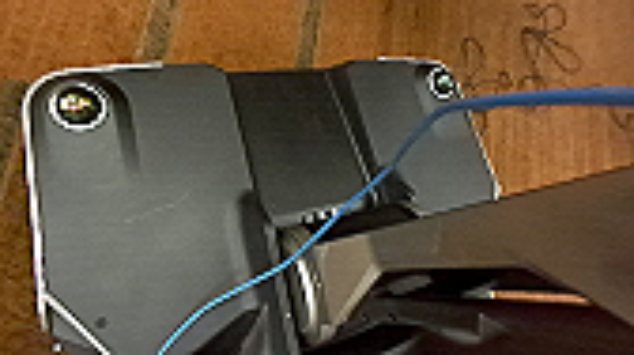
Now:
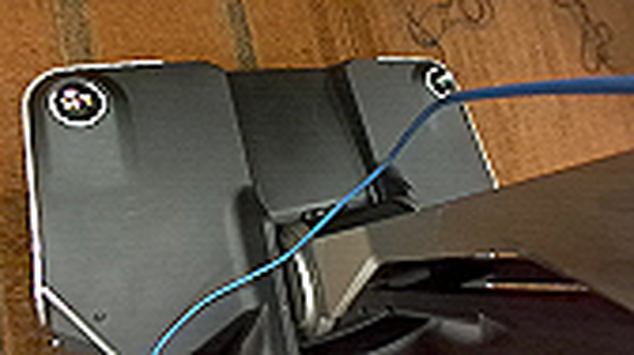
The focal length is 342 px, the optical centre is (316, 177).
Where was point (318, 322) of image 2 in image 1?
[320, 329]
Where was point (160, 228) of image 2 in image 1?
[161, 233]
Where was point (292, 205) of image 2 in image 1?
[293, 209]
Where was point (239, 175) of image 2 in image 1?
[240, 179]
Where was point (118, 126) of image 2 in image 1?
[119, 130]
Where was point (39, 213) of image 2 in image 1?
[40, 218]
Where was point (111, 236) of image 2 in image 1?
[112, 241]
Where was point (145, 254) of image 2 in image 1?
[146, 259]
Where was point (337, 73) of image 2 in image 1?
[338, 73]
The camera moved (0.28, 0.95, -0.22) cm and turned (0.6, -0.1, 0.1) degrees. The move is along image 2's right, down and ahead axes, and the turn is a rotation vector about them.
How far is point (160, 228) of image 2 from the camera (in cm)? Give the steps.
Match in image 1: (161, 233)
Lens distortion: small
Without the rotation = (161, 233) rotated by (-0.6, 0.1, -0.1) degrees = (162, 237)
Parallax in y = 237 - 228 = 9 px, too small to triangulate
Estimated depth ≈ 38.2 cm
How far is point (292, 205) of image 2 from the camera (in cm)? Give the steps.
Match in image 1: (293, 209)
Lens distortion: small
Without the rotation = (293, 209) rotated by (-0.6, 0.1, -0.1) degrees = (294, 213)
Parallax in y = 213 - 205 = 8 px, too small to triangulate
Estimated depth ≈ 46.0 cm
